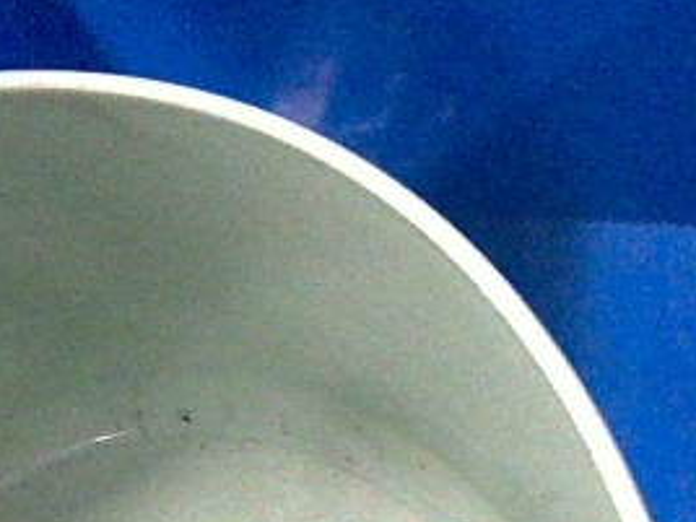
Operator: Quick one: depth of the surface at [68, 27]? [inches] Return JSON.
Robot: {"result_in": 17.4}
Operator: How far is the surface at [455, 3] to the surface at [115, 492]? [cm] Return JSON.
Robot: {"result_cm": 30.6}
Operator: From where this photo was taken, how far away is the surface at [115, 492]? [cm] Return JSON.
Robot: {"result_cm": 12.2}
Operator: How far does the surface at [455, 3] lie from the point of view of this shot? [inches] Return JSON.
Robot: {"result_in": 15.5}
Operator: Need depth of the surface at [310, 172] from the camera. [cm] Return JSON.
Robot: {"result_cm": 8.3}
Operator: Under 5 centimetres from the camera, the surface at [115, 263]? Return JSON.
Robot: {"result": false}
